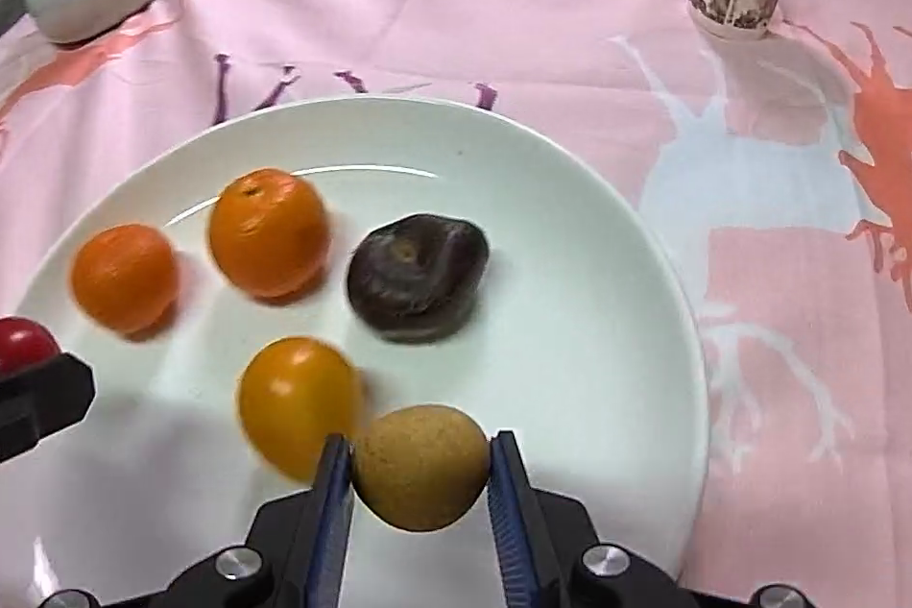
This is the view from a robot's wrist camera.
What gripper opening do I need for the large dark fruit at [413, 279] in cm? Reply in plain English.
I'd estimate 4.3 centimeters.

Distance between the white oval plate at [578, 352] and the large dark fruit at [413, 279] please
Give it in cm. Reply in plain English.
Straight line: 5.9 centimeters.

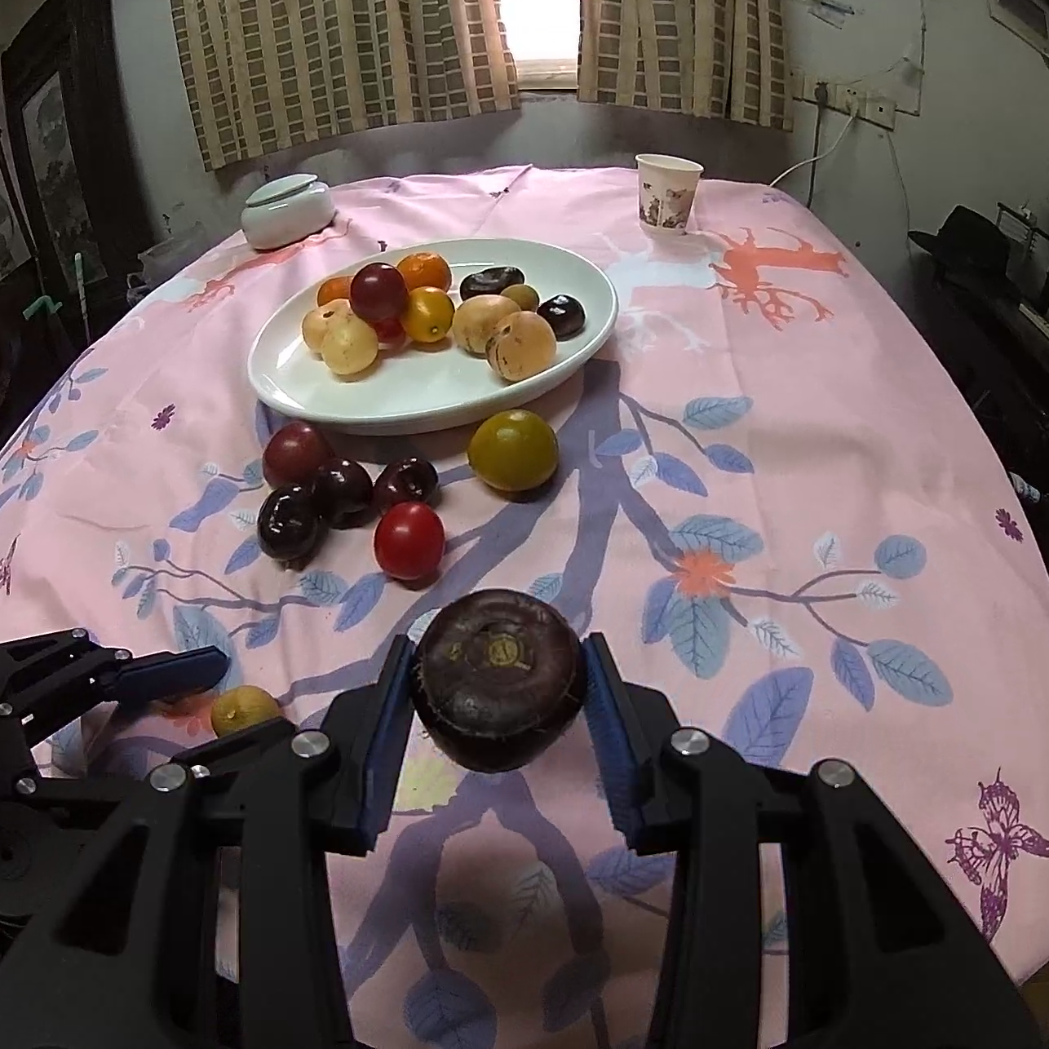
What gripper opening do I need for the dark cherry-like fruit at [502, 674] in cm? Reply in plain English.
I'd estimate 4.1 centimeters.

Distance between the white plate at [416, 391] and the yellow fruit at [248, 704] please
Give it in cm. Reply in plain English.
Straight line: 20.5 centimeters.

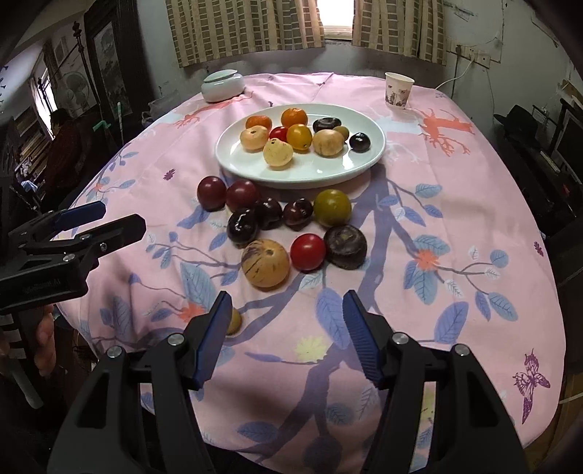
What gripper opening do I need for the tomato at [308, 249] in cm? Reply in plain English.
I'd estimate 3.1 centimeters.

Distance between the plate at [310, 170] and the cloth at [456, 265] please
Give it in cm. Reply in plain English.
Straight line: 21.5 centimeters.

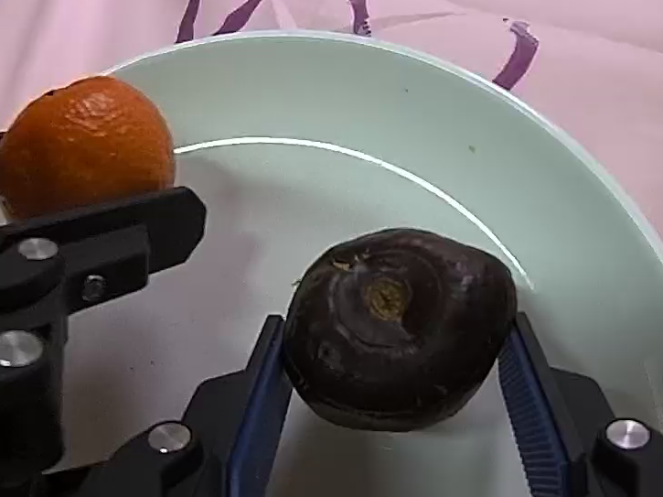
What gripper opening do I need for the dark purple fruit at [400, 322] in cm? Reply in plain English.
I'd estimate 4.2 centimeters.

